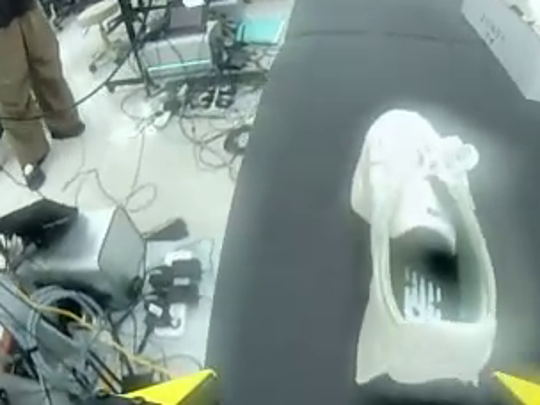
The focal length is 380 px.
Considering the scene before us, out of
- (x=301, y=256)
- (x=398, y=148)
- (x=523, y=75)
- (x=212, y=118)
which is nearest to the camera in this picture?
(x=398, y=148)

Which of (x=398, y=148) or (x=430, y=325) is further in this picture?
(x=398, y=148)

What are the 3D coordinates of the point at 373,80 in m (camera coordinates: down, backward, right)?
(-0.179, -0.510, 0.142)

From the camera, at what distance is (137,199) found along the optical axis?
152.8cm

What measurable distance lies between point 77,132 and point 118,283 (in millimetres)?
1362

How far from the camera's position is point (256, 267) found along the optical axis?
33.2cm

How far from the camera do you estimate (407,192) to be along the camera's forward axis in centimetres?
24.6

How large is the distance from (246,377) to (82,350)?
34.80 inches

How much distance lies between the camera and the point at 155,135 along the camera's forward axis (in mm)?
1809

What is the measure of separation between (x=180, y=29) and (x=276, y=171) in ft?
5.97

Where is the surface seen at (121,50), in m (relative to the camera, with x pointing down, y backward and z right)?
(-1.170, -2.594, -1.198)

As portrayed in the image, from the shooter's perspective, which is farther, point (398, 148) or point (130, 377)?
point (130, 377)

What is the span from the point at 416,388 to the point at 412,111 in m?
0.35

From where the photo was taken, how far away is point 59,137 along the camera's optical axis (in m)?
1.99

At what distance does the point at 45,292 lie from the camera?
920mm

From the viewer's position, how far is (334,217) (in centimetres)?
35.5

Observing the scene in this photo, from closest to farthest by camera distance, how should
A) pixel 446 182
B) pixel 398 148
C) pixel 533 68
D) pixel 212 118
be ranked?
1. pixel 446 182
2. pixel 398 148
3. pixel 533 68
4. pixel 212 118

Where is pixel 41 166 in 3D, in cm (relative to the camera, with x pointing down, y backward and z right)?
(-24.0, -189.0, -134.6)

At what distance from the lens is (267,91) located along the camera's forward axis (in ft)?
1.71

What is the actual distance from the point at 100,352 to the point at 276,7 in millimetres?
2730

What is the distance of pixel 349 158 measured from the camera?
0.41m

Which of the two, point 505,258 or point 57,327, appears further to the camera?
point 57,327

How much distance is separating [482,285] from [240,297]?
19.5 cm
